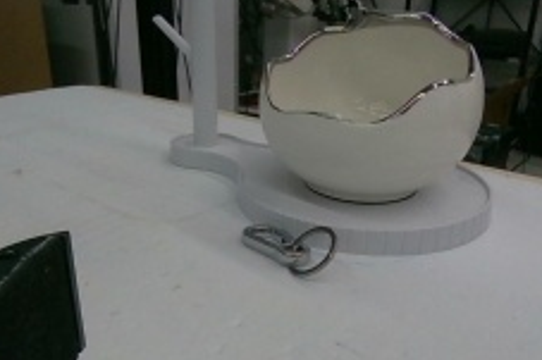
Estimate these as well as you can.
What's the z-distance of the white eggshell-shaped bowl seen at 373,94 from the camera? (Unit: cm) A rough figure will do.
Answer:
36
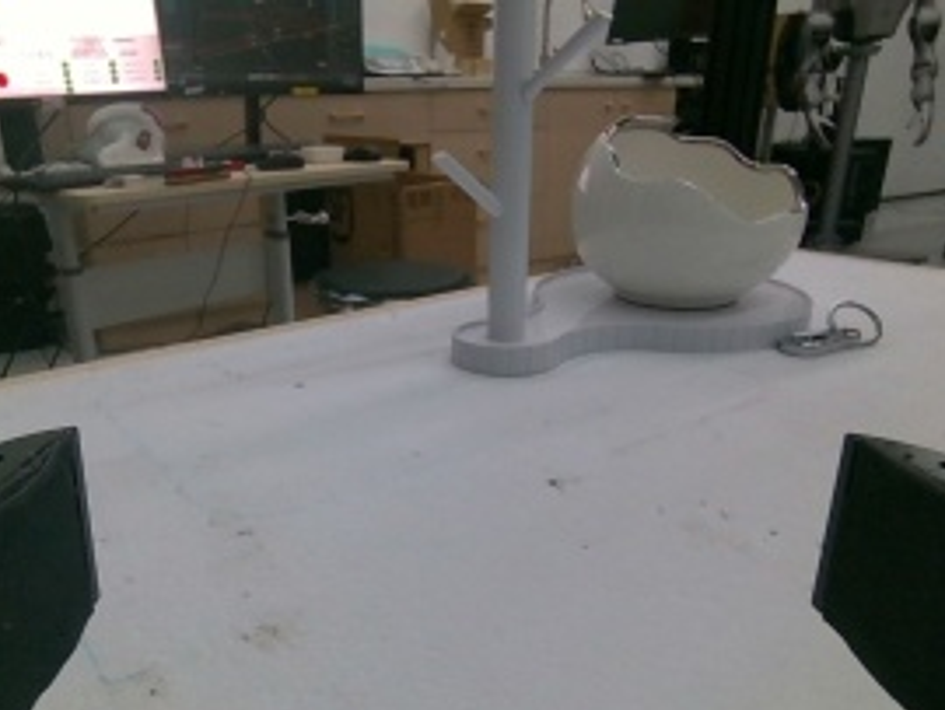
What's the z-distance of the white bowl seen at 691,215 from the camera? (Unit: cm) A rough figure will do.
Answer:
41
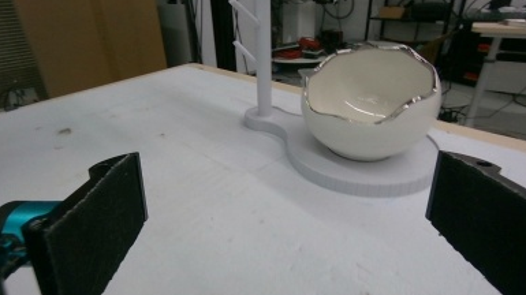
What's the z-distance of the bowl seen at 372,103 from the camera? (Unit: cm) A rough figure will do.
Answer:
35
